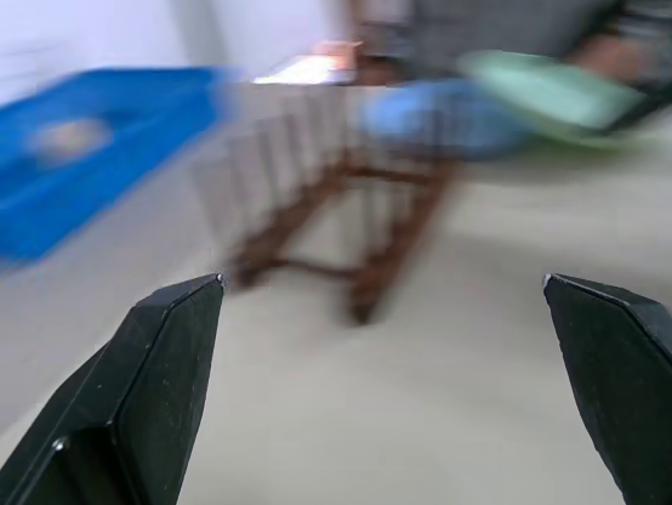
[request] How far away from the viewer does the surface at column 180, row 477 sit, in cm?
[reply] about 7.6 cm
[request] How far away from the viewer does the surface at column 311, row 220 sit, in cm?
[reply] about 42.3 cm
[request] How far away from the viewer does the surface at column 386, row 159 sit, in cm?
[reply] about 48.4 cm
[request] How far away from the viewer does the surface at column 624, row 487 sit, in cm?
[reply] about 7.4 cm
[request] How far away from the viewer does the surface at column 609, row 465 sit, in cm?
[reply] about 7.8 cm
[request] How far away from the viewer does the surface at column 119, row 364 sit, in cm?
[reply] about 6.5 cm
